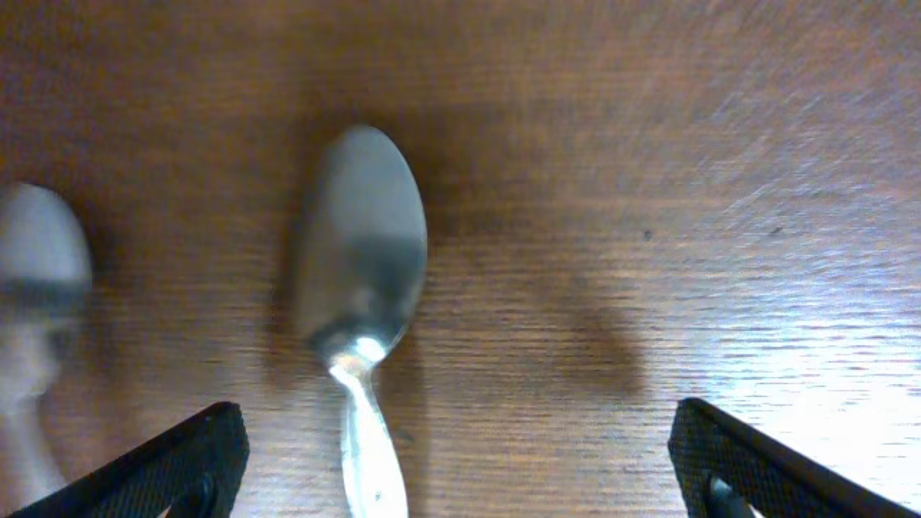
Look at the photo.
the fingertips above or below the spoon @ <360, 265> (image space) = Below.
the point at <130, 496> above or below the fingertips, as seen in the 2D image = Below.
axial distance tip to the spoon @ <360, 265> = 12 mm.
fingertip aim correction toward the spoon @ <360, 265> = Left: 19 mm and up: 30 mm.
